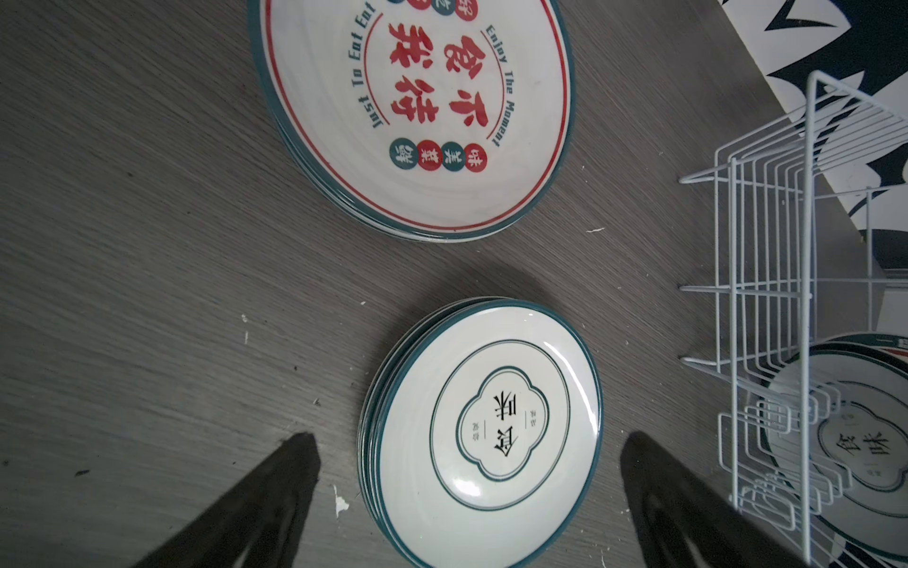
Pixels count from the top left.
What is the depth gap between the gripper fingertips and the top plate seen at (417,95), along the approach direction only?

6.3 inches

Please report the left/right offset of the top plate seen at (417,95) from the gripper.

1.1 inches left

lateral delta fingertips to the round white plate seen at (487,432)

0.7 inches right

Determine the vertical component, in the gripper camera image, of the top plate seen at (417,95)'s offset from the gripper's pointing line.

3.6 inches up

Suppose you drive the end effector forward by 8 inches. Would you still come up short of the round white plate seen at (487,432)? Return a boolean.

false

